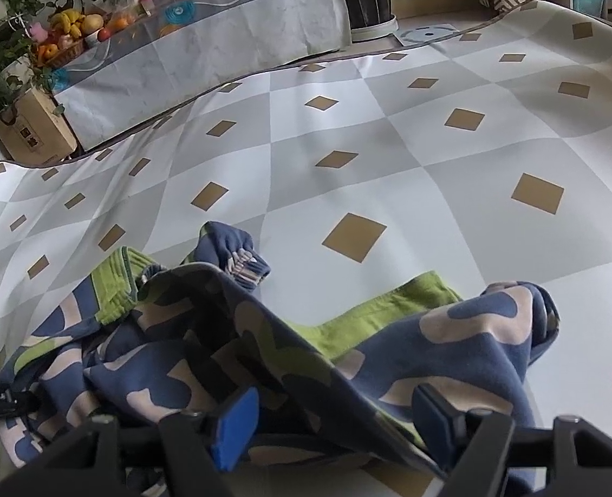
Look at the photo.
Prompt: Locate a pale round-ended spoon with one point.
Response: No pale round-ended spoon visible

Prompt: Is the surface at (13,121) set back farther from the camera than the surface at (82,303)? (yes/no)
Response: Yes

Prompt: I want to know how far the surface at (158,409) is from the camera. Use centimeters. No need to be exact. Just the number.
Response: 22

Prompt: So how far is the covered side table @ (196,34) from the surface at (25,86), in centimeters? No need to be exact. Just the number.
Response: 76

